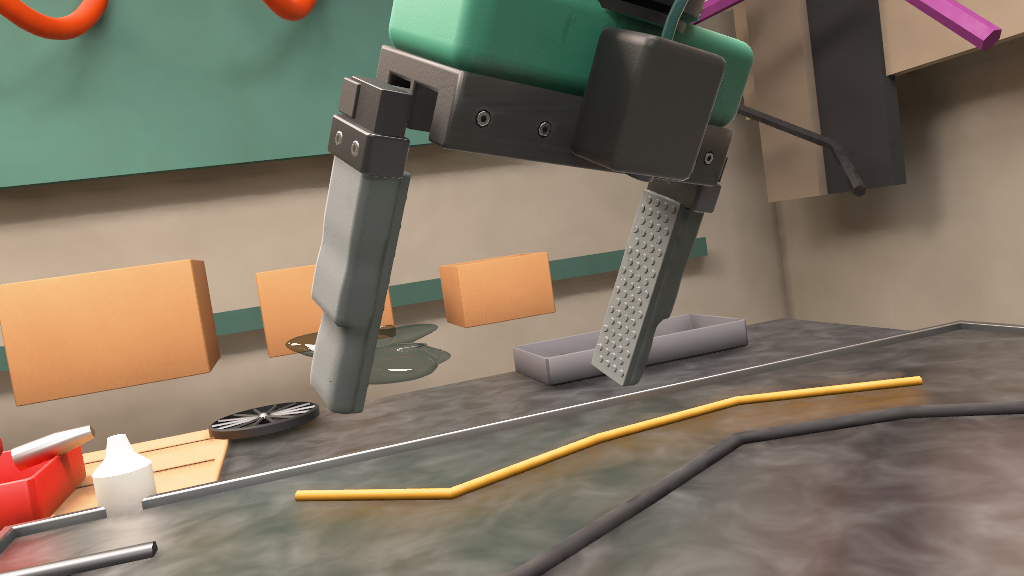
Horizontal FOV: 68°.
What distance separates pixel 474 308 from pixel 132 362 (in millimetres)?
898

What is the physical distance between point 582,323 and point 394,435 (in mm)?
2250

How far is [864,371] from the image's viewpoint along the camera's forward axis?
918 millimetres

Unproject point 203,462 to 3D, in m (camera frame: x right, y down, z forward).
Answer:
(-0.396, 0.224, 0.970)

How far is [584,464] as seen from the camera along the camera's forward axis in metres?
0.715

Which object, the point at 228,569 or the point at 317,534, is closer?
the point at 228,569

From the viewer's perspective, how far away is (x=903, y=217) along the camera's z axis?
279.7 centimetres

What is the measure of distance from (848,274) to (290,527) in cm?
293.3

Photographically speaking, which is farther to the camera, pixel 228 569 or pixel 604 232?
pixel 604 232

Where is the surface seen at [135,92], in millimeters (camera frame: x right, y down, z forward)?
(-1264, -656, 2536)

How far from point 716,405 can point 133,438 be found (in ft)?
8.198

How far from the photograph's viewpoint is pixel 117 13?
8.250 feet

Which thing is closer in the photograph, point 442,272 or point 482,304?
point 482,304

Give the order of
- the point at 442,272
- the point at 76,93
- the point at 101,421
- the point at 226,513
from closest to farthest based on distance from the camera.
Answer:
the point at 226,513
the point at 442,272
the point at 76,93
the point at 101,421

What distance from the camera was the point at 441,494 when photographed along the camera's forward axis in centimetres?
67.2

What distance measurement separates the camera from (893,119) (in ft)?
7.978

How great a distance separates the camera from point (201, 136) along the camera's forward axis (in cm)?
260.0

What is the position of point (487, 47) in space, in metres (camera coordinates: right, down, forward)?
(-0.006, -0.060, 0.188)

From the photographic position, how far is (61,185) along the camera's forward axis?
263.3 centimetres

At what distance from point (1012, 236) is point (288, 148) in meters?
2.422

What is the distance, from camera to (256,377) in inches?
111.72

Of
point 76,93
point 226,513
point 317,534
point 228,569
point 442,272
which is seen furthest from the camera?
point 76,93

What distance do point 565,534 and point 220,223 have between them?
2528 millimetres
